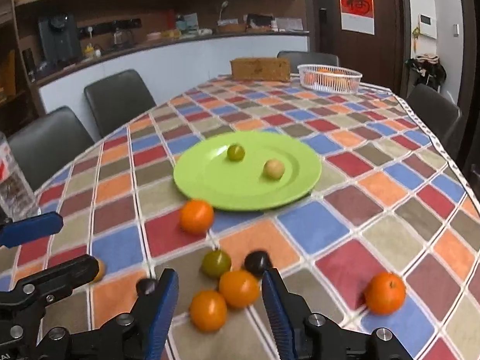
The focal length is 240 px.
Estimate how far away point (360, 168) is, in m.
0.345
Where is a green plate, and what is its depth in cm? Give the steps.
Location: (204, 173)
Opposite edges: (173, 171), (320, 171)
Apparent size = 320 − 173 = 147 px
Real size ≈ 21.8 cm
Depth = focal length × real size / apparent size = 240 × 21.8 / 147 = 35.6 cm
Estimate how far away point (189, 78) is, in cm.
168.5
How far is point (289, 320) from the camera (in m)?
0.079
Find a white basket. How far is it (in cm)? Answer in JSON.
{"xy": [316, 77], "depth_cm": 73.0}
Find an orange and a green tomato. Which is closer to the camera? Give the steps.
Orange: pixel (239, 286), depth ≈ 19.1 cm
Green tomato: pixel (217, 262), depth ≈ 21.9 cm
Comparison: 19.1 < 21.9
Closer to the camera: orange
